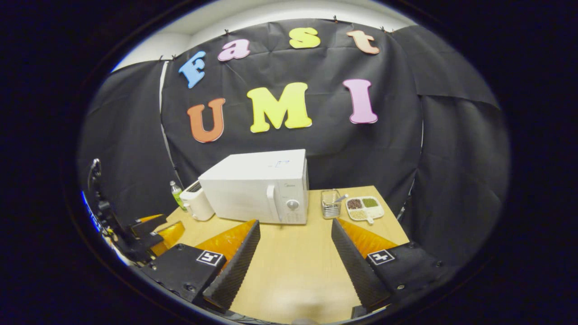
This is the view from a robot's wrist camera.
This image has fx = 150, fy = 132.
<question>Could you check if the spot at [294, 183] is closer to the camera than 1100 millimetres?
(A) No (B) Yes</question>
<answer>B</answer>
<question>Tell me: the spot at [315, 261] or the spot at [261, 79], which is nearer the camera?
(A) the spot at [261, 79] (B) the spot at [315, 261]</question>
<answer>B</answer>
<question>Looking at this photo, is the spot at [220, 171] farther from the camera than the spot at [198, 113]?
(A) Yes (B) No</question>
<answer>B</answer>
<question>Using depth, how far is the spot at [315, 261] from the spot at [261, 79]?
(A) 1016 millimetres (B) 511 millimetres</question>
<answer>A</answer>
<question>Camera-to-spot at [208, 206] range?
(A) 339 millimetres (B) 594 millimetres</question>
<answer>B</answer>
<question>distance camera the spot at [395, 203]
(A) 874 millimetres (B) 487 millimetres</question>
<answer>A</answer>
